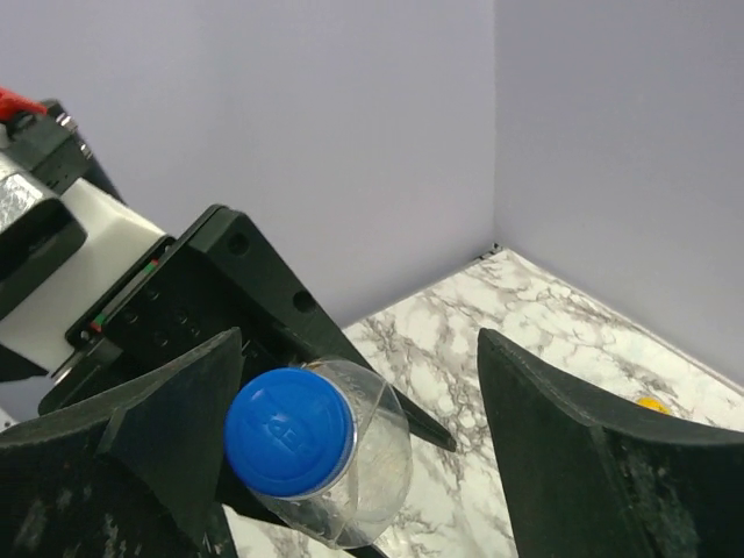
Does a 18 mm opening suffice to grasp the blue cap at [287, 423] across its width? Reply YES or NO.
Answer:
NO
what is distance of the bottle at [319, 436] to the camera
Answer in millimeters.
Answer:
102 mm
Estimate the distance from the camera to the blue cap at [287, 423]. Answer in millimeters.
Answer:
102 mm
